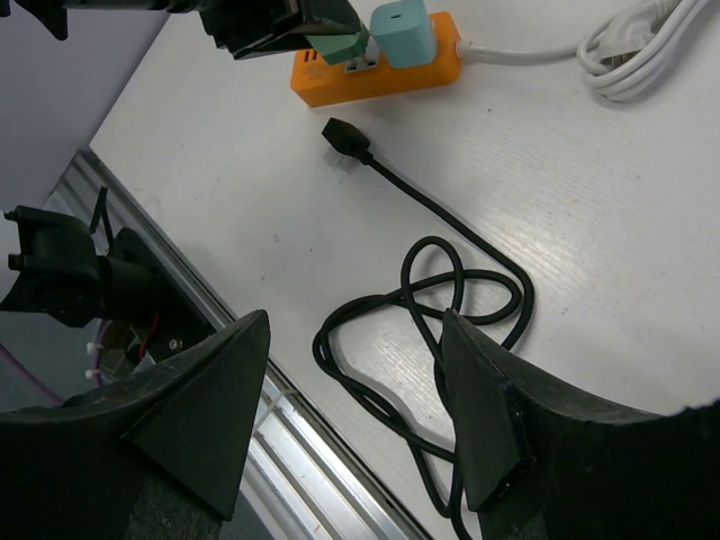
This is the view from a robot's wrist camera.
A ruler laid along the black plug seen at (x=341, y=134) would read about 4.4 centimeters.
From the viewpoint of this photo, the black plug seen at (x=341, y=134) is 38.0 centimeters away.
The black plug seen at (x=341, y=134) and the small orange plastic power strip seen at (x=321, y=83) are 6.5 centimeters apart.
